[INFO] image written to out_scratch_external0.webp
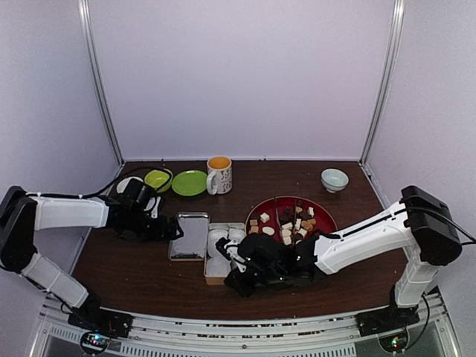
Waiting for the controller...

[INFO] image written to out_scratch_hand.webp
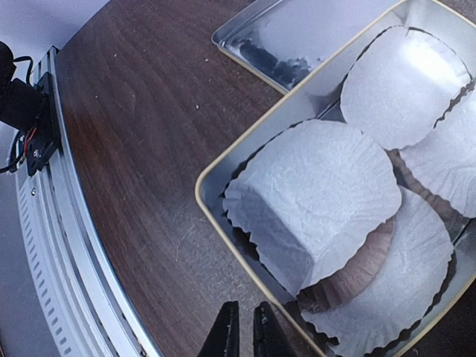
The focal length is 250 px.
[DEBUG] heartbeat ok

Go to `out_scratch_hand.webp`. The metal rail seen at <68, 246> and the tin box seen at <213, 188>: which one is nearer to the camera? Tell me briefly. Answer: Closer: the tin box
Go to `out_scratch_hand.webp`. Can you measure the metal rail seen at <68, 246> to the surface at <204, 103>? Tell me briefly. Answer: 18.3 centimetres or so.
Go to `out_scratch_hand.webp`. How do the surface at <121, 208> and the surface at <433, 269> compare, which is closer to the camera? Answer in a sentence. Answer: The nearer one is the surface at <433, 269>.
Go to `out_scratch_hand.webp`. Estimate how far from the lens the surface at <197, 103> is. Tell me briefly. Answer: 19.0 centimetres.
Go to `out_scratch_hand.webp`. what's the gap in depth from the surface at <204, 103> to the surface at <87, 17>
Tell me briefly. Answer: Close to 15.9 centimetres.
